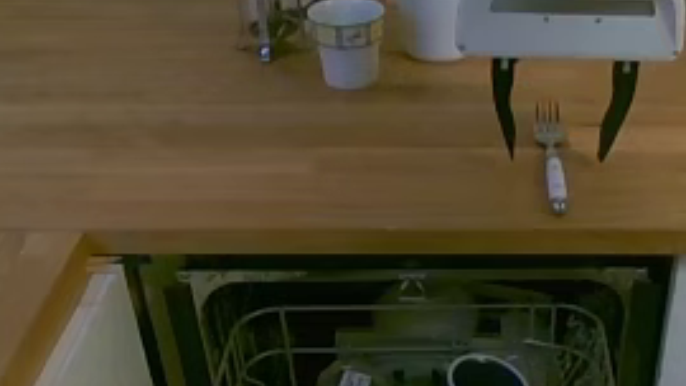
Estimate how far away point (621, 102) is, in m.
0.91
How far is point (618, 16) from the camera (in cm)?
86.1
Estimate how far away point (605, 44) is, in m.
0.87
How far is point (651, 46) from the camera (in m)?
0.87
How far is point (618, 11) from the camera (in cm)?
86.1
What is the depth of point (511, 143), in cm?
93.1
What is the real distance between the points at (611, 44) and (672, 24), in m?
0.05
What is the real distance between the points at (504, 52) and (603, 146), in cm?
13.0
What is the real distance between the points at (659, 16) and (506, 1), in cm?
13.1
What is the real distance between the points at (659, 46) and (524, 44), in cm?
11.7
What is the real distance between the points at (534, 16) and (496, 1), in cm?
3.5
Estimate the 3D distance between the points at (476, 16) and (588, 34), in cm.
9.8
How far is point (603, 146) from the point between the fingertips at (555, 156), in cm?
4.7
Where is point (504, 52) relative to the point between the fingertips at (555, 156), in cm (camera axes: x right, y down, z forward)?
-5.2, -7.9, -7.0
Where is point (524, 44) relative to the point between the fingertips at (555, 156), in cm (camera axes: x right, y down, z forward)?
-3.4, -8.4, -7.4
